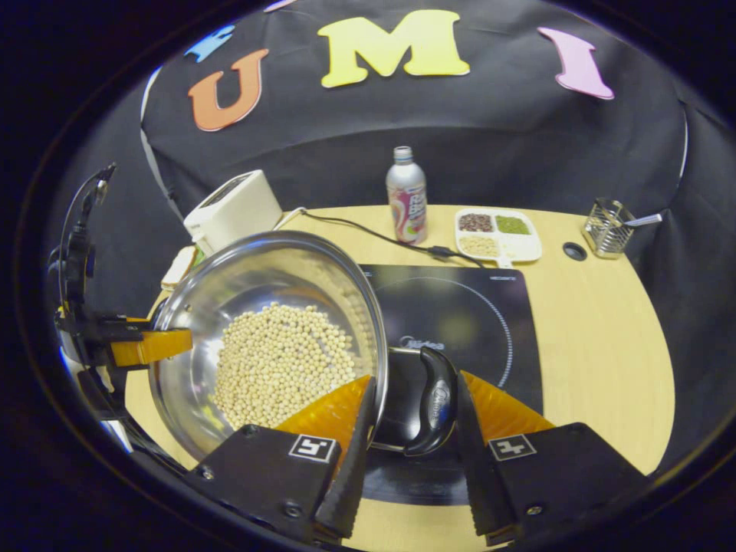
In this picture, how far from the camera is the point at [569, 320], in centimetres? No need to be exact. -> 27
In this picture, how far from the camera is the point at [238, 287], in centimetres? No need to be exact. -> 25
In this picture, how far from the camera is the point at [345, 455], in centimetres? No need to be exact. -> 7
In this picture, how far from the camera is the point at [452, 156], in centimetres? No need to be exact. -> 50
In this picture, how far from the camera is the point at [573, 359], in centimetres? No need to be exact. -> 23
